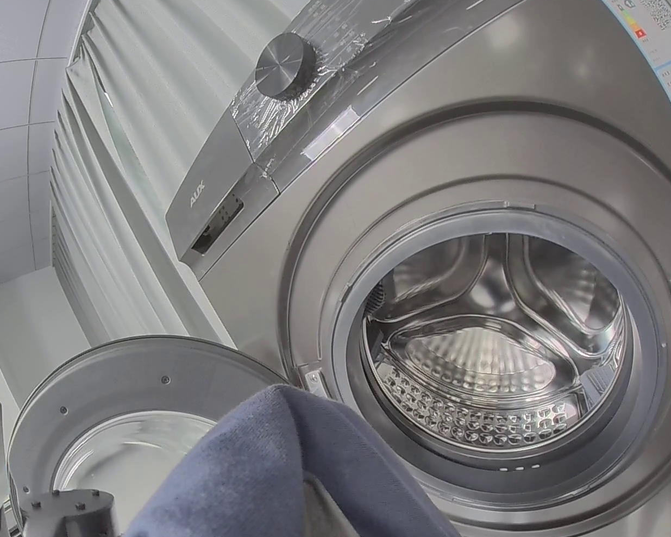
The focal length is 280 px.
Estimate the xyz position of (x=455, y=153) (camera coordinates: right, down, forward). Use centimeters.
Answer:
(8.9, -8.6, 20.5)

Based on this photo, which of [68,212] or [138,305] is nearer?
[138,305]

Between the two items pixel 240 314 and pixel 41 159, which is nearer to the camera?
pixel 240 314

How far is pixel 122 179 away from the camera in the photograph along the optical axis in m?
1.25

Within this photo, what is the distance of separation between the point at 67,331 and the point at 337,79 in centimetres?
458.8

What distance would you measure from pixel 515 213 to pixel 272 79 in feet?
0.71

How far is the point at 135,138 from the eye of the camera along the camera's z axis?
118.3 cm

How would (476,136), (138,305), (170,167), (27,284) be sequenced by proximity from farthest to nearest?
1. (27,284)
2. (138,305)
3. (170,167)
4. (476,136)

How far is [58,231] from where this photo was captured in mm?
2193

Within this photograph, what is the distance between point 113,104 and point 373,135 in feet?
5.93

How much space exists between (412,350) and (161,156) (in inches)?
51.16

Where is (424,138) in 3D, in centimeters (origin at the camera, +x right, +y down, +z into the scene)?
(6.9, -9.8, 21.1)

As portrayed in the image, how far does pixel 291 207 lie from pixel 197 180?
0.15 metres

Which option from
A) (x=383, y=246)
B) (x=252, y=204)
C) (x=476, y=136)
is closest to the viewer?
(x=476, y=136)

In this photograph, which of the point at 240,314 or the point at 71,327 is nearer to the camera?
the point at 240,314

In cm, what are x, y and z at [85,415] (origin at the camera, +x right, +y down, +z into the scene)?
(-26.8, 15.2, 20.0)

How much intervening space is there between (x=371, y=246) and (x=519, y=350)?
1.342ft

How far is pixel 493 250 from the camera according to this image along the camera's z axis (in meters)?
0.46

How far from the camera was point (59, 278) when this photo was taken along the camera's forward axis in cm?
292.3

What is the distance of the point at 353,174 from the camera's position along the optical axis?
0.25 meters

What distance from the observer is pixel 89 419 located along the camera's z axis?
0.20 m

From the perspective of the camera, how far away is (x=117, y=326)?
5.679ft

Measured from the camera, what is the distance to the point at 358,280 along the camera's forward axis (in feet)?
0.88
